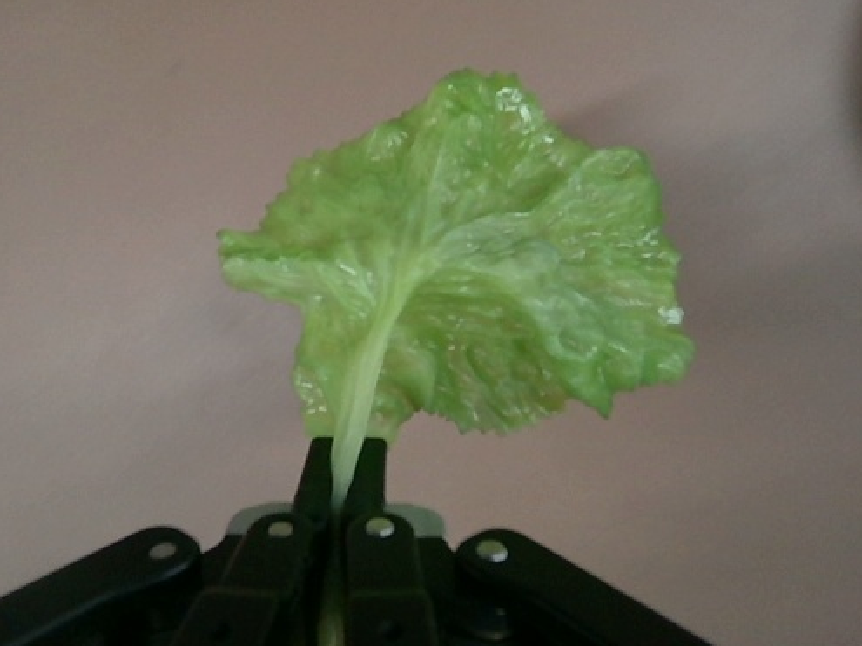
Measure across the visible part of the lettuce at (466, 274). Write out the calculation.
Real size ≈ 10.4 cm
Edges: (296, 357), (656, 183)
Apparent size = √((656 - 296)² + (357 - 183)²) = 400 px
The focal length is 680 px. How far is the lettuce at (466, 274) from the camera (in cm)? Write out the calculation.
Distance = focal length × real size / apparent size = 680 × 10.4 / 400 = 17.7 cm
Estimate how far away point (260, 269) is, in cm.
17.6
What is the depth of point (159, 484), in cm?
35.4
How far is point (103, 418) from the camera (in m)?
0.36
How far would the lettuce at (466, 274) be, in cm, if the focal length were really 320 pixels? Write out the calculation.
Distance = focal length × real size / apparent size = 320 × 10.4 / 400 = 8.3 cm
